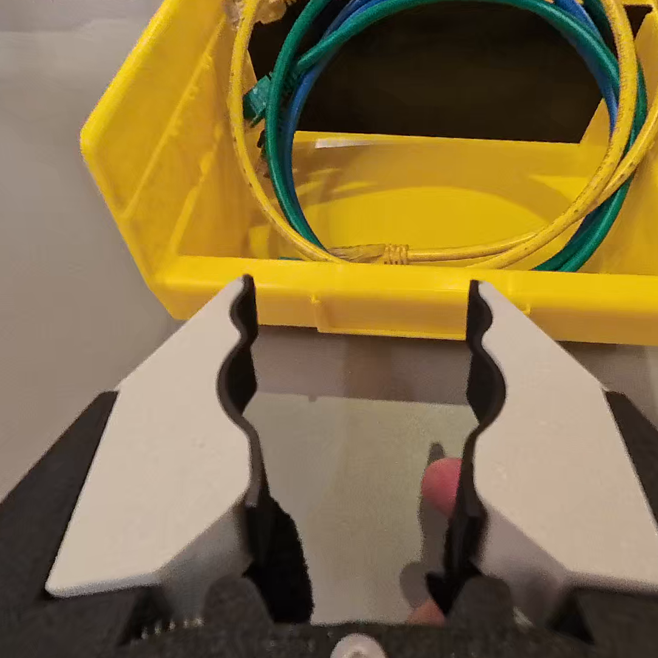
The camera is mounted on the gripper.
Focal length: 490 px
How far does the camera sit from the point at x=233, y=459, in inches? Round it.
3 in or so.
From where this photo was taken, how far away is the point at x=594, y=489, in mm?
Approximately 69 mm.
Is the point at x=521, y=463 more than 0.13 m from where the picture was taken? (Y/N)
N
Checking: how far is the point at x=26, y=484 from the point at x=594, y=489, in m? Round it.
Just about 0.08 m.
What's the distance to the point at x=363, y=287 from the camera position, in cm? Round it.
18 cm from the camera.
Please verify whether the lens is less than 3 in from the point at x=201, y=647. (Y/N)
Y
